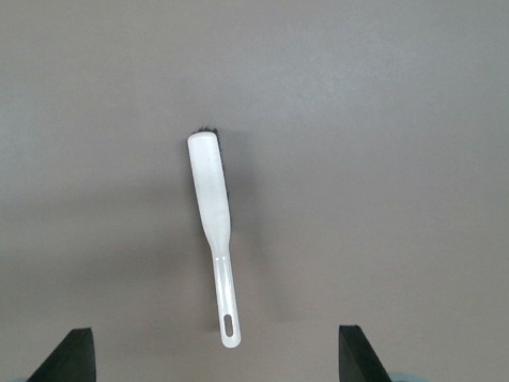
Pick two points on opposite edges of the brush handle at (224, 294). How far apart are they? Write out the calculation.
True size ≈ 12.0 cm
Edge pixels: (220, 252), (231, 346)
Apparent size = √((231 - 220)² + (346 - 252)²) = 95 px
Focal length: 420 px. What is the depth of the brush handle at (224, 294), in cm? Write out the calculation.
Distance from the camera = focal length × true size / apparent size = 420 × 12.0 / 95 = 53.1 cm
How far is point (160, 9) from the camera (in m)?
0.55
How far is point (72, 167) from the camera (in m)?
0.58
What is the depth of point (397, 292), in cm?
59.4
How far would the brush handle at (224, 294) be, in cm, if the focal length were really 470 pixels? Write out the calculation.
Distance from the camera = focal length × true size / apparent size = 470 × 12.0 / 95 = 59.4 cm
